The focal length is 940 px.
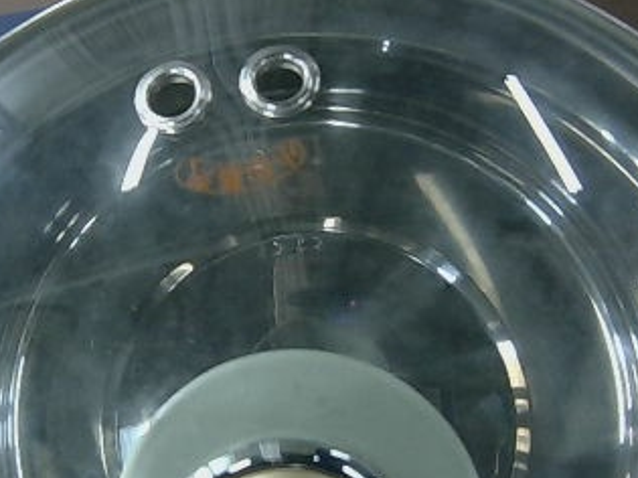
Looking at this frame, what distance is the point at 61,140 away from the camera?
21.8 centimetres

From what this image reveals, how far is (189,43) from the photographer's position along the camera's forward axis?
0.697 ft

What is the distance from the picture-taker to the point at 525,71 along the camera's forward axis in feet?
0.690

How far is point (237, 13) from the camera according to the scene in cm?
21.0

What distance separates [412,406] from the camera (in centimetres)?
16.4

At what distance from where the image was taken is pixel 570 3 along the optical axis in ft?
0.655

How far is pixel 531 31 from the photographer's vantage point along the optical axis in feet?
0.674

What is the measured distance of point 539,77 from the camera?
210 millimetres

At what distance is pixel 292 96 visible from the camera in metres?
0.223

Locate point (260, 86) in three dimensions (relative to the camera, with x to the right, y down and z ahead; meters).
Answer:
(-0.014, -0.036, 0.221)
